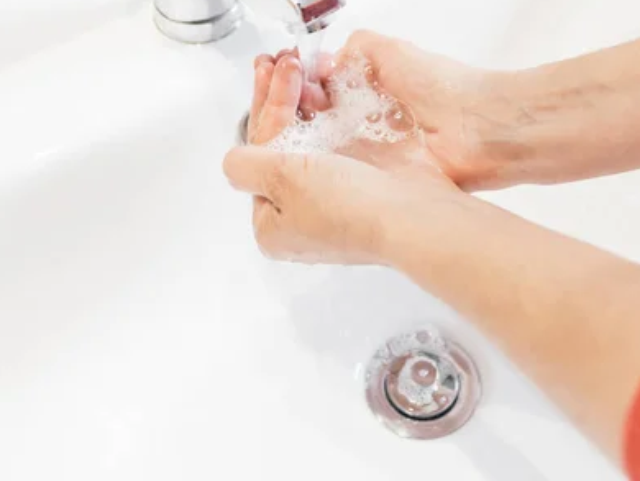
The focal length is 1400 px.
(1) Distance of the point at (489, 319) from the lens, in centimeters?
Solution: About 59.8 centimeters.
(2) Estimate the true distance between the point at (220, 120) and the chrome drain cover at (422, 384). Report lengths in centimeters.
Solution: It comes to 18.5 centimeters.
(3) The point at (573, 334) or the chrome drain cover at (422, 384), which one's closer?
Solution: I'd say the point at (573, 334).
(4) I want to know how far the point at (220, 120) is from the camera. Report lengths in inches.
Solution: Maybe 29.2 inches.
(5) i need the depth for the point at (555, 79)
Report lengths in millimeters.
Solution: Roughly 733 millimeters.
